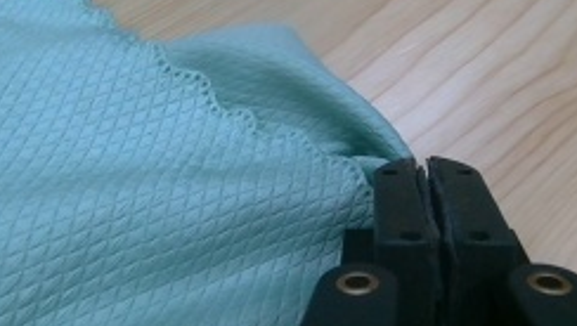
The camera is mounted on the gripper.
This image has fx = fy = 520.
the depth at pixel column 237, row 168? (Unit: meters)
0.115 m

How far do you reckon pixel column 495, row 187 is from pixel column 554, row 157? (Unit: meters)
0.019 m

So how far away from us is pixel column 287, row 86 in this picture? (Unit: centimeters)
12.7 cm

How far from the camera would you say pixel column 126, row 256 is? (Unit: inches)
4.1 in

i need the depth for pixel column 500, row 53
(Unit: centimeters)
14.1 cm

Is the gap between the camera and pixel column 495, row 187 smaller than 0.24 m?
Yes

